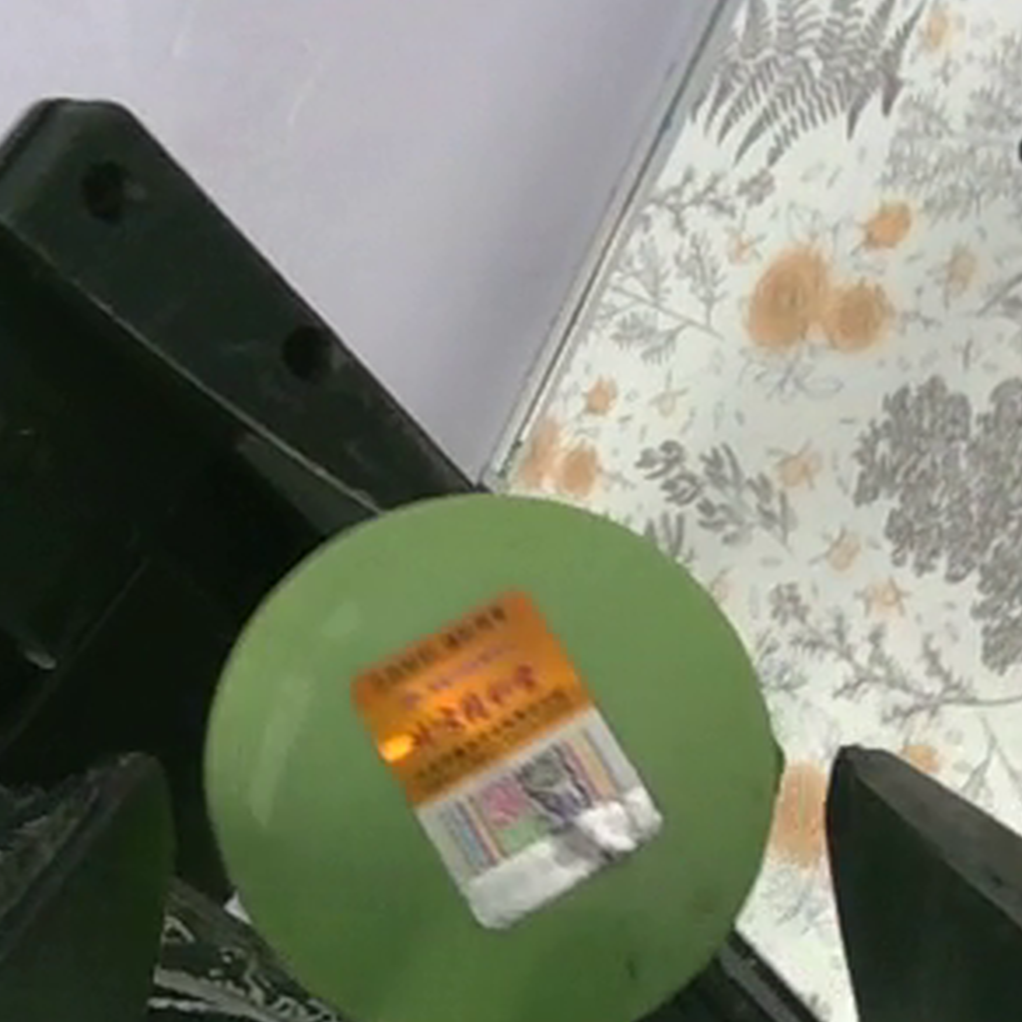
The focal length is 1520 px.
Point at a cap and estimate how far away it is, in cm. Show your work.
Location: (488, 775)
Edges: (293, 574), (694, 975)
Size in pixels = sqrt((694 - 293)^2 + (975 - 574)^2) = 567 px
True size ≈ 4.9 cm
Distance = focal length * true size / size in pixels = 1520 * 4.9 / 567 = 13.1 cm
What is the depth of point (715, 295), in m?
0.69
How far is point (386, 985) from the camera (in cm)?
12.8
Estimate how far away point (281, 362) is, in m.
0.20
